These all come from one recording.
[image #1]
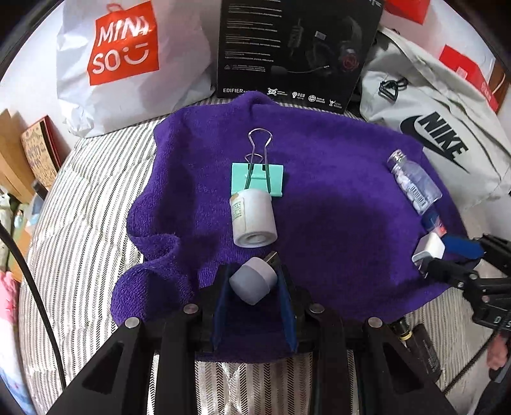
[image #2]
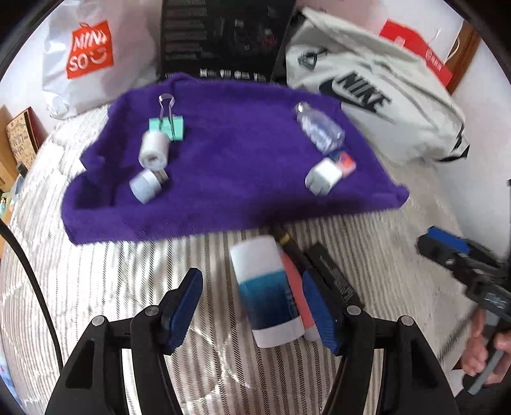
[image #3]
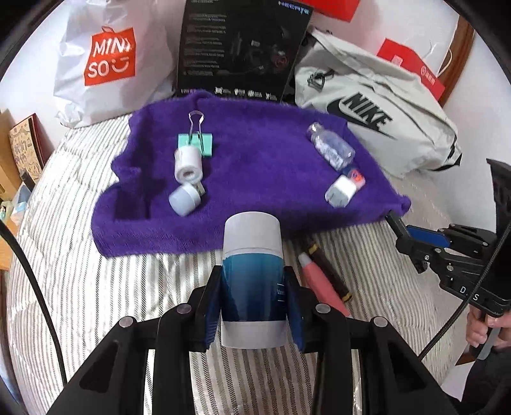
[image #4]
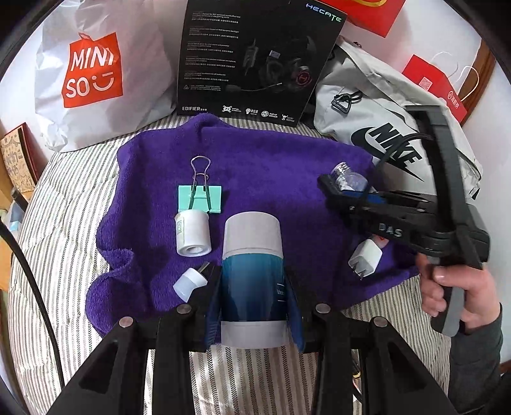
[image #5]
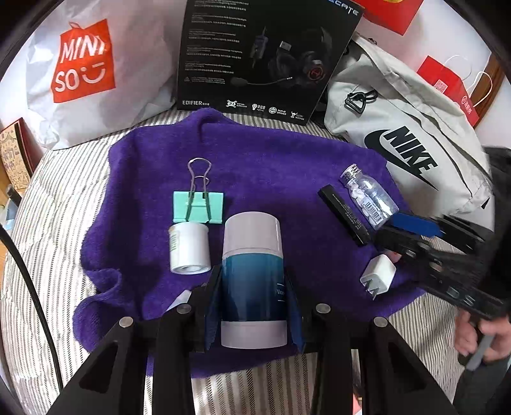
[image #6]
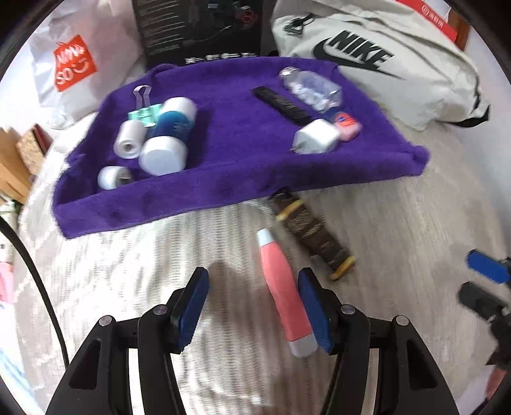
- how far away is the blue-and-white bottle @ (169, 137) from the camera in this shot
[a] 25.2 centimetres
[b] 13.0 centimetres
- b
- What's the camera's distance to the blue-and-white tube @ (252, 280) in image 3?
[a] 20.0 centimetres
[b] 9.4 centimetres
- b
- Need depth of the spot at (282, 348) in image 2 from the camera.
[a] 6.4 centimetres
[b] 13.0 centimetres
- b
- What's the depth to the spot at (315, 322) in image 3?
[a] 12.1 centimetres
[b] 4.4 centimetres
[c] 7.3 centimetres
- c
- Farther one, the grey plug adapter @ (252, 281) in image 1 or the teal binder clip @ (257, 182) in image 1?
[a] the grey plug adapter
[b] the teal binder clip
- b
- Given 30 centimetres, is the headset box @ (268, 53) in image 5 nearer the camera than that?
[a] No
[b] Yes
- b
